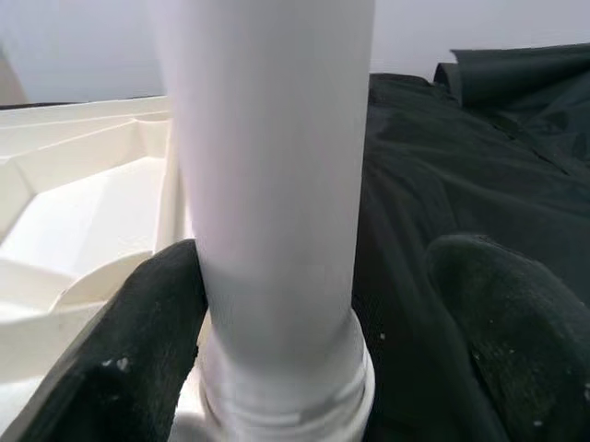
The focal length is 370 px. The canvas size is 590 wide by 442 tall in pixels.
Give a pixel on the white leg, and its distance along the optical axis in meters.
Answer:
(276, 185), 0.064 meters

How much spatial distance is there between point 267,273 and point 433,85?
452 millimetres

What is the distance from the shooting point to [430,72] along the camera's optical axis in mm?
447

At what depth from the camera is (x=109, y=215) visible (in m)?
0.225

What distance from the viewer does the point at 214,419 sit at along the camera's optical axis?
0.097 m

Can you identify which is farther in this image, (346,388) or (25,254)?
(25,254)

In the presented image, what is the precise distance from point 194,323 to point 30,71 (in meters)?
0.503

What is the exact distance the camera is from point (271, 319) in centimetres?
7.9

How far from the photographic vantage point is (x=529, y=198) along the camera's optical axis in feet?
0.799

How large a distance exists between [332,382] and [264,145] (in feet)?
0.203

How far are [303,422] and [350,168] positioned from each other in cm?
6.0

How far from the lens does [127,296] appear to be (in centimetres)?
6.5

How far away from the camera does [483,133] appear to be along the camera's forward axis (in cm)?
34.6

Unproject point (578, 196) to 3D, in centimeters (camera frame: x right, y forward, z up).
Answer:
(19.1, 24.8, 1.3)

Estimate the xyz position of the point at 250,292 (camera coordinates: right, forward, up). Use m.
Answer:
(-0.009, 0.076, -0.015)

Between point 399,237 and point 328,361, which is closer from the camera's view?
point 328,361

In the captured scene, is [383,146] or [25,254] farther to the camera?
[383,146]

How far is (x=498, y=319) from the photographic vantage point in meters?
0.072
